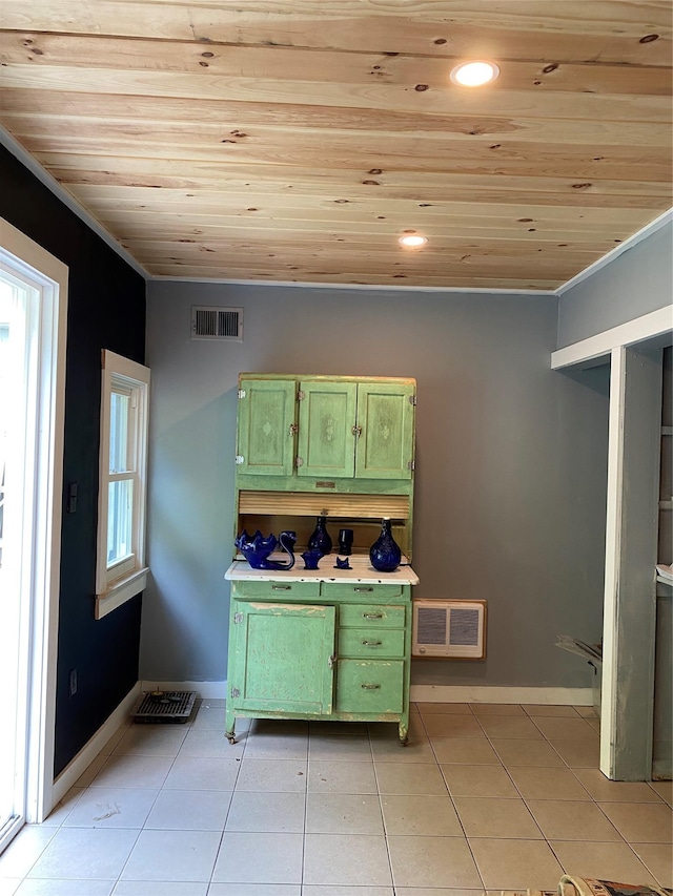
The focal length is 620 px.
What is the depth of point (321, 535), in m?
3.615
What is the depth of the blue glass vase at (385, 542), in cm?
335.0
